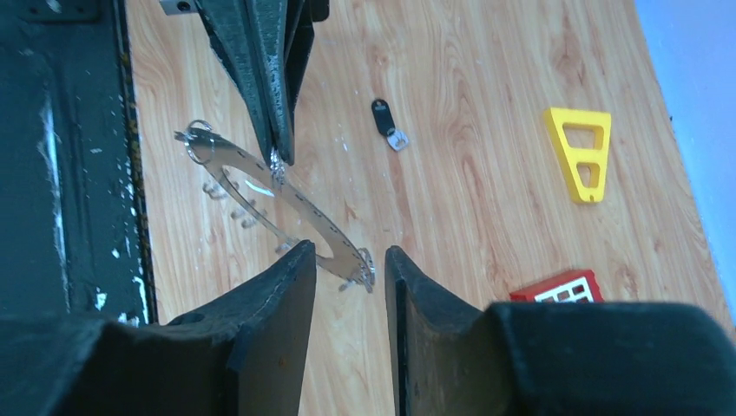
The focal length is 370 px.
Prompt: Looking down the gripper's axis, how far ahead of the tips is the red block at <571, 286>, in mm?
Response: 119 mm

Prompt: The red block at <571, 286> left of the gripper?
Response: No

